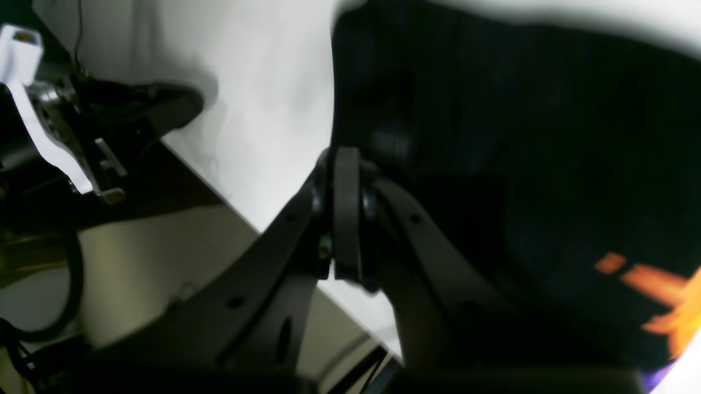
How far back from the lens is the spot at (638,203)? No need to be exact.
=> Roughly 6 in from the viewpoint.
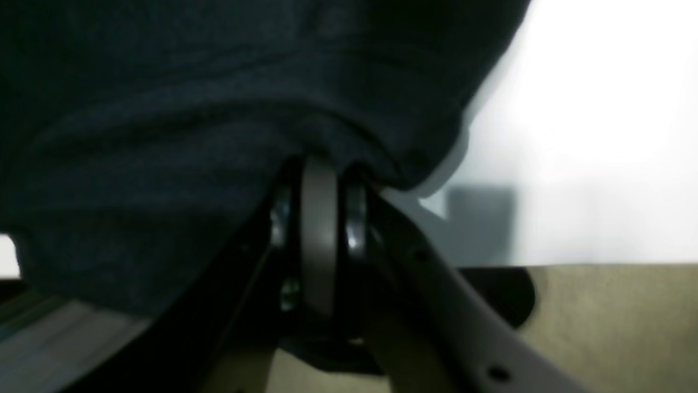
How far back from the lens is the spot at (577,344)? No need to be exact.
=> Roughly 33 in from the viewpoint.
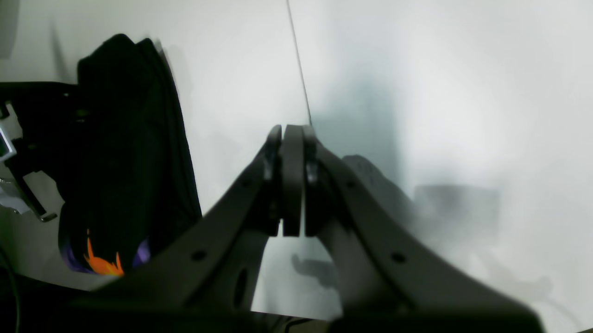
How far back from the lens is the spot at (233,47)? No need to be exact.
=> Roughly 8 in from the viewpoint.
